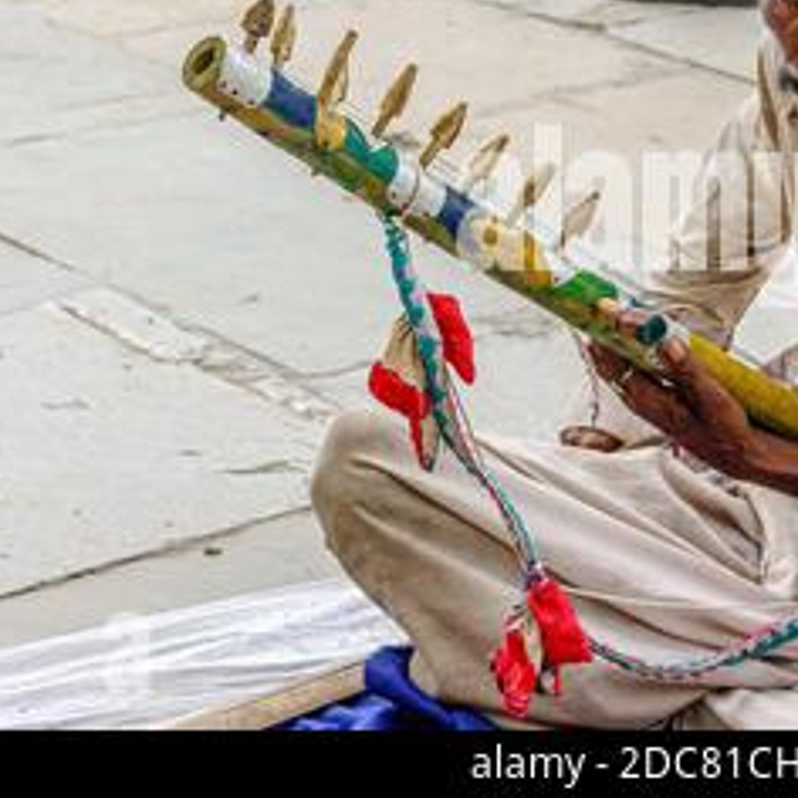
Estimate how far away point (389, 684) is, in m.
3.31
